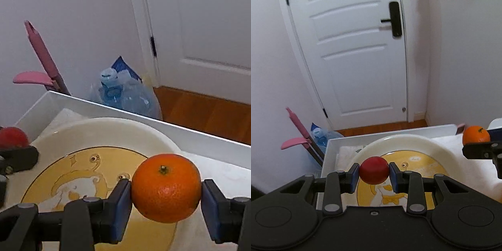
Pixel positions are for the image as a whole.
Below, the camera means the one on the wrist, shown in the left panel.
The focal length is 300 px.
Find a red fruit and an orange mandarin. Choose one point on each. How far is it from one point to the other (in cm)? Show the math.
Red fruit: at (12, 136), depth ≈ 20.0 cm
Orange mandarin: at (166, 187), depth ≈ 12.3 cm
Gap across the image ≈ 11.4 cm
Depth gap = 20.0 - 12.3 = 7.7 cm
Distance = sqrt(gap across the image^2 + depth gap^2) = sqrt(11.4^2 + 7.7^2) = 13.8 cm
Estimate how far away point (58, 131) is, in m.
0.310
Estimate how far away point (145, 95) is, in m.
0.954
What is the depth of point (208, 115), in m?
1.387
